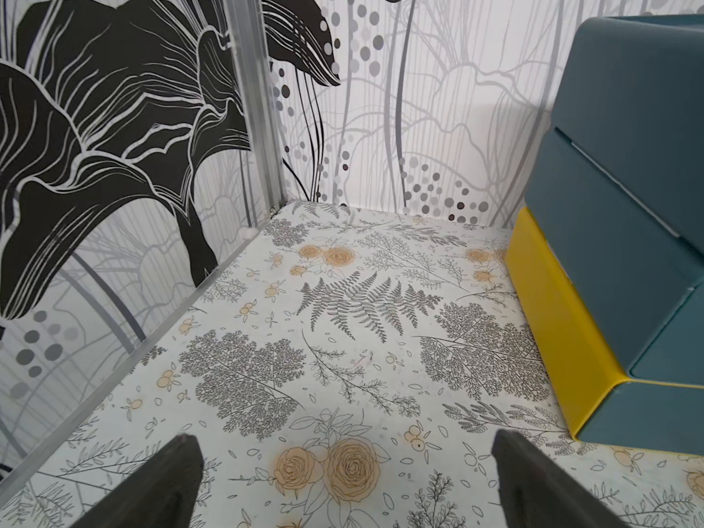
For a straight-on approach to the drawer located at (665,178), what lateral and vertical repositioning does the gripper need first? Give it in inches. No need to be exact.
Shift 7 in to the right and 2 in up.

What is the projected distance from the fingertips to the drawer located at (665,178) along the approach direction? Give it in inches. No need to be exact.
It's 4 in.

